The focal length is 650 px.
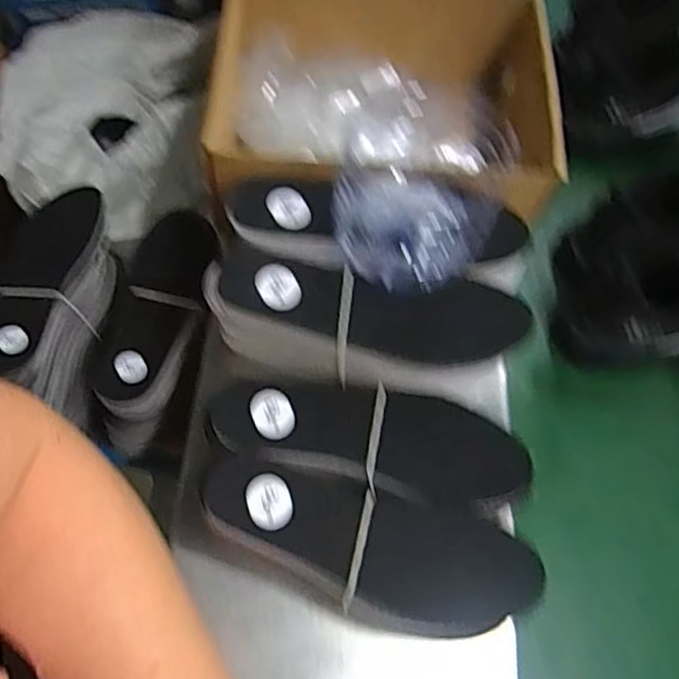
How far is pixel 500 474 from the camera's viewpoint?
1.394ft

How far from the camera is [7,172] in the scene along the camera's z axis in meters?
0.94

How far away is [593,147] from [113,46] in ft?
2.73

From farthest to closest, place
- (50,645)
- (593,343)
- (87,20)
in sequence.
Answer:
(87,20) > (593,343) > (50,645)

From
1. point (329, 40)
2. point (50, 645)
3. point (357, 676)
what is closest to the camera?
point (50, 645)

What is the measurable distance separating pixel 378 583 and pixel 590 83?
0.51 m

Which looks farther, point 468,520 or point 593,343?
point 593,343

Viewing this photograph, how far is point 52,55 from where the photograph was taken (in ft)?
3.49

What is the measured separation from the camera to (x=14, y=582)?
0.23 metres

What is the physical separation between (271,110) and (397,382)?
0.900 feet

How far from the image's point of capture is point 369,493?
409mm

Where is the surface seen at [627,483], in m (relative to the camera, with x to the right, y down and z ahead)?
(0.225, 0.114, 0.526)

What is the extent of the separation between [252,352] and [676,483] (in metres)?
0.34

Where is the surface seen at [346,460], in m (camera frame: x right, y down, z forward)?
(0.004, 0.080, 0.425)

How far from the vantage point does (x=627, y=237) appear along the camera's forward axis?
56.6cm

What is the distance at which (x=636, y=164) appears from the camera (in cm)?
61.0

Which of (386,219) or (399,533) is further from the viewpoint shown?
(386,219)

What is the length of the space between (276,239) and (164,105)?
0.69 meters

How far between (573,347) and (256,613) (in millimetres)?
323

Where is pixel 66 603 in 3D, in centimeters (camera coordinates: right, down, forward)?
(-10.3, 10.0, 23.3)

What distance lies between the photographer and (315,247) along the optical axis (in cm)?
46.0

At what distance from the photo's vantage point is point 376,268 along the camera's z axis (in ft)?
1.46

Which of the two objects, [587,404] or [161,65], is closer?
[587,404]
